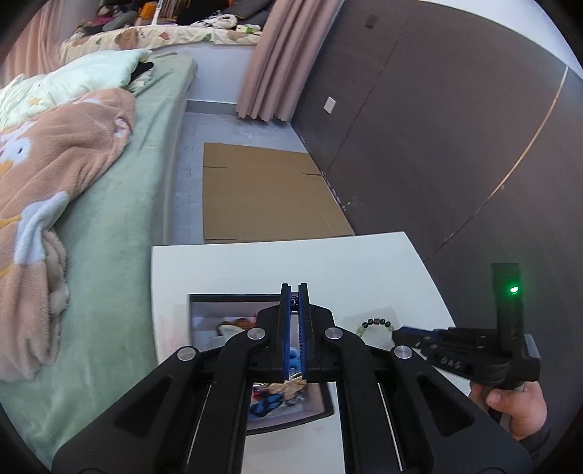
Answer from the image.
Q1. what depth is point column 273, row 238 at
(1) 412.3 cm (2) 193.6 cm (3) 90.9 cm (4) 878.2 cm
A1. (3)

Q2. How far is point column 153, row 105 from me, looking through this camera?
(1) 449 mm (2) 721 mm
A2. (1)

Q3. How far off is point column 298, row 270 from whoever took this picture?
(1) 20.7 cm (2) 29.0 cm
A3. (2)

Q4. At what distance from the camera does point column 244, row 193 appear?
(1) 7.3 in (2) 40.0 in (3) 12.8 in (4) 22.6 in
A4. (2)

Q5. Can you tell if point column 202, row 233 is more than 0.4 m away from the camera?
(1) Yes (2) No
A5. (1)

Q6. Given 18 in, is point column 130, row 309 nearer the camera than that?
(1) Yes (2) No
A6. (1)

